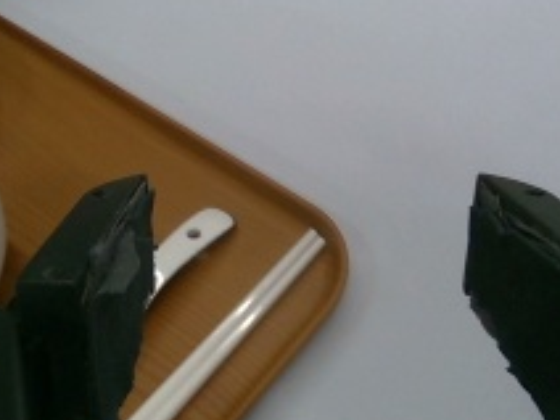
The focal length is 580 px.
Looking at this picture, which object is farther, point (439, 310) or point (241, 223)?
point (241, 223)

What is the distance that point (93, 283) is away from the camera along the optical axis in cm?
7.1

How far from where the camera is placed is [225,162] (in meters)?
0.271

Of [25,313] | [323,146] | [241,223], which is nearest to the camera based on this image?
[25,313]

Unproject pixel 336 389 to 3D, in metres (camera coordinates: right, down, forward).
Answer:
(0.020, 0.064, 0.209)

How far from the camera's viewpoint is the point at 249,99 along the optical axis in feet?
1.008

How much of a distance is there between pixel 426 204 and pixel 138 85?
0.176 metres

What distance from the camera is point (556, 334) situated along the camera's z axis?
0.251 ft

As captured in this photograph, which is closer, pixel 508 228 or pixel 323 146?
pixel 508 228

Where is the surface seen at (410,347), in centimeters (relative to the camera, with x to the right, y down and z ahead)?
(4.8, 5.1, 21.6)

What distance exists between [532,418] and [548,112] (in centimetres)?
14.7

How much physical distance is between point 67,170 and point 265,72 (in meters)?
0.119

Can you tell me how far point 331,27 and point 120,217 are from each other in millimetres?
277

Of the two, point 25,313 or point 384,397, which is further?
point 384,397

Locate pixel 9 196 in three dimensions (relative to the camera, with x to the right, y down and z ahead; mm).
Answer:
(-135, -7, 282)

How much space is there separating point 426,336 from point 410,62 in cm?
15.7

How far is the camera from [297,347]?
20.9cm

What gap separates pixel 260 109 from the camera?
301 millimetres

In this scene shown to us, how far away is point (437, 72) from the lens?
0.989 ft

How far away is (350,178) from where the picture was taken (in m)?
0.267

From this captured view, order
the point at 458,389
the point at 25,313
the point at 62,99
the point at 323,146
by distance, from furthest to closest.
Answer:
the point at 62,99 → the point at 323,146 → the point at 458,389 → the point at 25,313

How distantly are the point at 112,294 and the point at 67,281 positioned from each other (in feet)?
0.033

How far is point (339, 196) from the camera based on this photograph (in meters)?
0.261
